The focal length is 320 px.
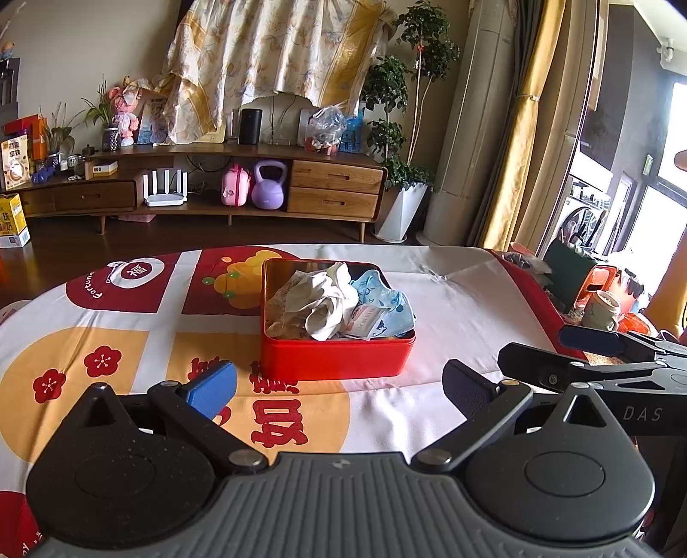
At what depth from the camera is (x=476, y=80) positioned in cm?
142.4

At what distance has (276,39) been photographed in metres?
1.322

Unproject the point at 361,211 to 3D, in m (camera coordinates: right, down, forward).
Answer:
(0.121, -0.417, 1.767)

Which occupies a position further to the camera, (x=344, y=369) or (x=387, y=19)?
(x=387, y=19)

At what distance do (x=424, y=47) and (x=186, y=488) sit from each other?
1976mm

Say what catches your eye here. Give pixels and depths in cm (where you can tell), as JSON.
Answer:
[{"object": "wooden TV cabinet", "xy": [214, 189]}, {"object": "light blue patterned cloth", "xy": [384, 300], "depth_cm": 39.9}, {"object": "purple kettlebell", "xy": [269, 184], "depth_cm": 159.3}, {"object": "red tin box", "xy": [335, 358], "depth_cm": 35.2}, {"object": "white cloth", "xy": [324, 300], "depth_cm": 36.0}, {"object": "cup", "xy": [601, 309], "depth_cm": 53.1}]

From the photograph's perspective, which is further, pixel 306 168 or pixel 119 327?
pixel 306 168

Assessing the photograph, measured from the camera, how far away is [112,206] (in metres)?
1.385

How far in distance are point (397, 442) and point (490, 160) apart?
5.877ft

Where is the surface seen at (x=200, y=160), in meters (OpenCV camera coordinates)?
(-0.838, -0.753, 1.702)

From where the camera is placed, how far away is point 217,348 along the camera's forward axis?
38.0cm

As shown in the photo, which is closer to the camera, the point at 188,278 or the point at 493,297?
the point at 188,278

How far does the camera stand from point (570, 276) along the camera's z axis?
59.1 cm

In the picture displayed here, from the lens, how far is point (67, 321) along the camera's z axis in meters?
0.343

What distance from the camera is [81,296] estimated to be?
0.392 m

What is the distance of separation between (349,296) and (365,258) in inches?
10.67

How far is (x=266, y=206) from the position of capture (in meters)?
1.645

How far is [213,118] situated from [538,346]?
5.759 ft
